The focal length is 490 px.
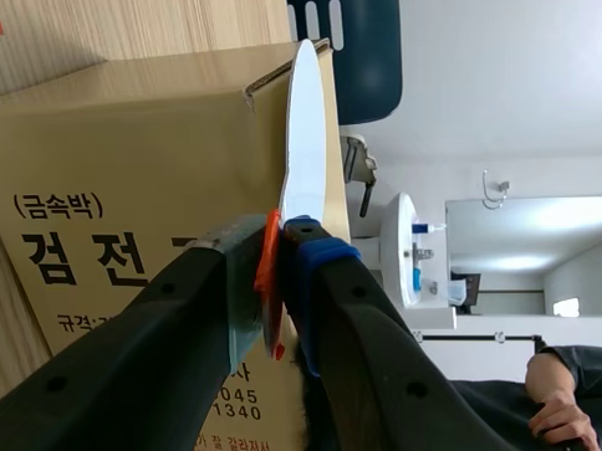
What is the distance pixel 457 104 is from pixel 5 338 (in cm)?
208.2

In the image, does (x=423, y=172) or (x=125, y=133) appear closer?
(x=125, y=133)

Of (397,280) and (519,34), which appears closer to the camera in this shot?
(519,34)

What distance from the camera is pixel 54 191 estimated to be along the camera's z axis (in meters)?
0.159

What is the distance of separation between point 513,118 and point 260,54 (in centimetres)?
220.0

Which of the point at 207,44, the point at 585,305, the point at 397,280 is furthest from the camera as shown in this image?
the point at 585,305

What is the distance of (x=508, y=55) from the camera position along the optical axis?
5.568ft

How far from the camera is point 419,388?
0.066m

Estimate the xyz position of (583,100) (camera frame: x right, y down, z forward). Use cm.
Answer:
(115.9, -51.5, 192.0)

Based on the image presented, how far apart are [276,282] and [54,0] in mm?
174

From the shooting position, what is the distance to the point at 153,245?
0.514ft

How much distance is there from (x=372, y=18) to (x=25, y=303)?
103.3cm

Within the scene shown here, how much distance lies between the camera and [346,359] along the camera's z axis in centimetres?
7.9

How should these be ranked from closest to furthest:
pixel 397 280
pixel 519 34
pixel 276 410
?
pixel 276 410 < pixel 519 34 < pixel 397 280

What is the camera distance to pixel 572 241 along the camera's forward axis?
2.546 m

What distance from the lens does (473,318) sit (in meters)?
2.503

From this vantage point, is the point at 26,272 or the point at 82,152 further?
the point at 26,272

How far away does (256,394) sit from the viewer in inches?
6.85

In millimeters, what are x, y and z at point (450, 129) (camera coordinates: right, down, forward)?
(702, -448, 2242)

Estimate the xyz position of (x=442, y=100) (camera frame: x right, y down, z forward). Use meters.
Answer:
(0.593, -0.528, 2.012)

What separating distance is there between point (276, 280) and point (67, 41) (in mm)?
167

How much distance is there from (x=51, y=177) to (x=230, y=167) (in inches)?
2.47

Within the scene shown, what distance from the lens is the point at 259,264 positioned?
10.7cm
